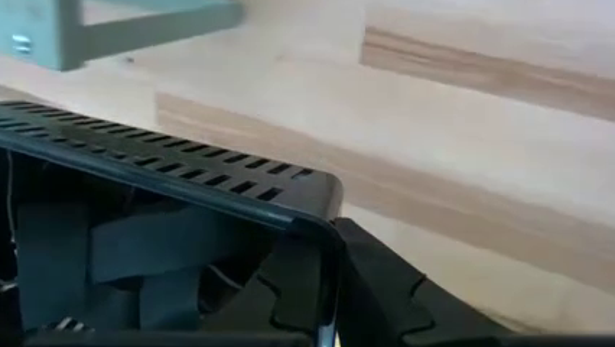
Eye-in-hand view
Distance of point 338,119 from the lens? The picture puts point 338,119 at a depth of 29.4 cm.
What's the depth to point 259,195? Measured from the camera, point 259,195 is 11.6 cm away.
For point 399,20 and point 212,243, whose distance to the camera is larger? Comparing how far point 399,20 and point 212,243 are from the camera, the farther is point 399,20.
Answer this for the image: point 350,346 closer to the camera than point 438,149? Yep
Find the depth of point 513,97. The distance from the camera to point 513,97 is 24.9 cm.
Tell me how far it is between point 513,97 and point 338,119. As the crow flies, point 513,97 to point 338,119 is 9.9 cm.
